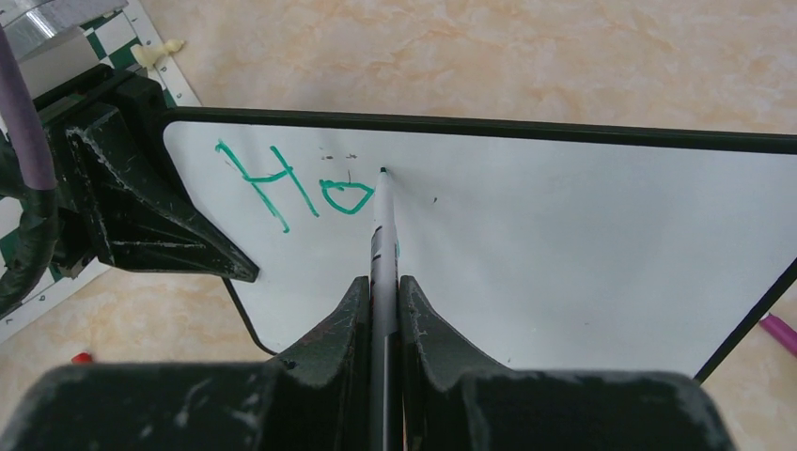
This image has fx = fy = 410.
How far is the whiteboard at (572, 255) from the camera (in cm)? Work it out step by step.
True span ≈ 28.9 cm
Edge pixels: (224, 232), (785, 270)
Span in the image = √((785 − 224)² + (270 − 232)²) = 562 px
Distance from the camera = focal length × true span / span in the image = 410 × 28.9 / 562 = 21.1 cm
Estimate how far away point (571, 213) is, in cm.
19.3
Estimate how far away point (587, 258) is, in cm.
20.9
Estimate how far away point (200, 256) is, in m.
0.241
